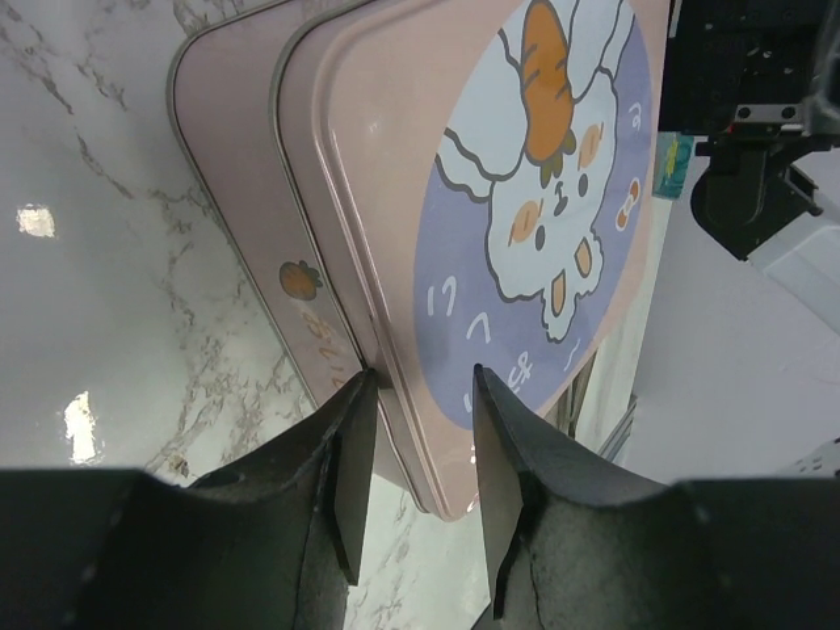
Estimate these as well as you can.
Operator: Measure the gap from the fingertips to the pink tin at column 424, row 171.
(A) 3 cm
(B) 6 cm
(C) 1 cm
Robot: B
